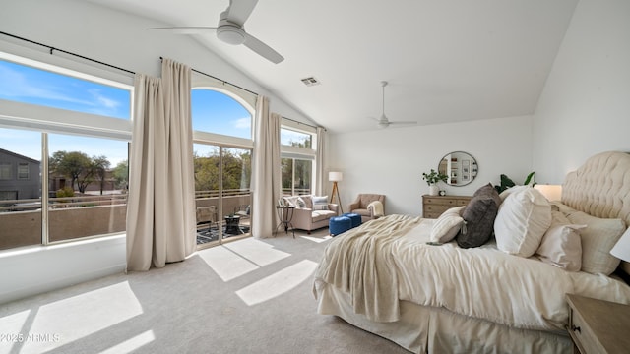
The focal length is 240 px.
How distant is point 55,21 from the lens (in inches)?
111

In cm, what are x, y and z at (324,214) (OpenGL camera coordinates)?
(22, -90, -578)

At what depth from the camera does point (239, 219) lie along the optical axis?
5199 mm

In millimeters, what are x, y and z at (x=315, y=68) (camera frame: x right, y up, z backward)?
(9, 1988, -4434)

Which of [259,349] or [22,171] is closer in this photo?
[259,349]

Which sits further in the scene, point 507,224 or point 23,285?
point 23,285

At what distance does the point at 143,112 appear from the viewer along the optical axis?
338 cm

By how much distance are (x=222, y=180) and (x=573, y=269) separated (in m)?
4.79

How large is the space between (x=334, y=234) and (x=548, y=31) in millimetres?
4543

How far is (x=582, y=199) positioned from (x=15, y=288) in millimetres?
5702

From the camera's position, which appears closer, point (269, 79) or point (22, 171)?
point (22, 171)

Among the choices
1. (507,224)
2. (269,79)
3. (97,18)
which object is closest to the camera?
(507,224)

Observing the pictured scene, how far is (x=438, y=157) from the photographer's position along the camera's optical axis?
20.1 ft

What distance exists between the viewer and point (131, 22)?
3410 millimetres

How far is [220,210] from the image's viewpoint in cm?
475

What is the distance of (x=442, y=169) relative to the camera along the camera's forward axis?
19.9 ft

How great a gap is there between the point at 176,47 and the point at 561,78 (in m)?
5.64

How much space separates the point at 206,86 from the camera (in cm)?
435

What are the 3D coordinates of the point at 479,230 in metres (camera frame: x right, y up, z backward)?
(1.38, -0.45, -2.03)

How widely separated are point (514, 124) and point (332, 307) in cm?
576

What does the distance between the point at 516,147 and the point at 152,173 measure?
276 inches

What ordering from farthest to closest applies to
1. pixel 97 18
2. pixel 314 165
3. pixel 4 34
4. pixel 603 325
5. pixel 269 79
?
pixel 314 165 → pixel 269 79 → pixel 97 18 → pixel 4 34 → pixel 603 325

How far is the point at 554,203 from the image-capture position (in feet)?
8.13
